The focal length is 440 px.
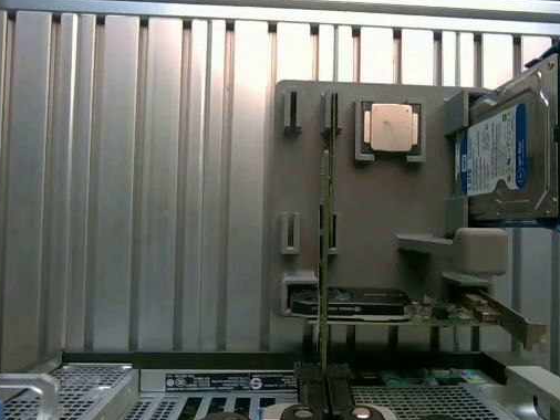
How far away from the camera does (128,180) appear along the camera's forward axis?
404 mm

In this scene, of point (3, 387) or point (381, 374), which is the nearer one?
point (3, 387)

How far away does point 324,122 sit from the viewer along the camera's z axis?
0.382m

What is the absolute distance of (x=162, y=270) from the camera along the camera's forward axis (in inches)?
15.78

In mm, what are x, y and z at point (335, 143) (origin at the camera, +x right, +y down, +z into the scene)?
(52, -61, 399)

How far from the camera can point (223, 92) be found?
1.345 feet

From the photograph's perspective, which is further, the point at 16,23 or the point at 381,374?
the point at 16,23

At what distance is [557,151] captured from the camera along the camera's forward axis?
254mm

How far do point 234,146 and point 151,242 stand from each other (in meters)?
0.116

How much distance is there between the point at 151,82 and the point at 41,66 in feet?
0.330

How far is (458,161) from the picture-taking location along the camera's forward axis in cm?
38.5

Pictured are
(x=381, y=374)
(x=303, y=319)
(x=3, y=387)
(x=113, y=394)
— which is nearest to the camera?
(x=3, y=387)

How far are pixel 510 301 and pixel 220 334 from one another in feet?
0.907

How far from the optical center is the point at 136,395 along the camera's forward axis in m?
0.365

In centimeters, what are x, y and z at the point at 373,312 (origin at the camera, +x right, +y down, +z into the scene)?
(7.0, 7.7, 32.2)

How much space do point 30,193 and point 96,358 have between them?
0.160 meters

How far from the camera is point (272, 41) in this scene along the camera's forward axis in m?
0.417

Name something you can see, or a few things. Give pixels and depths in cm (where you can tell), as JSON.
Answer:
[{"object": "ram", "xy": [325, 265]}, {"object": "expansion card", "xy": [469, 313], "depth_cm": 34.2}]
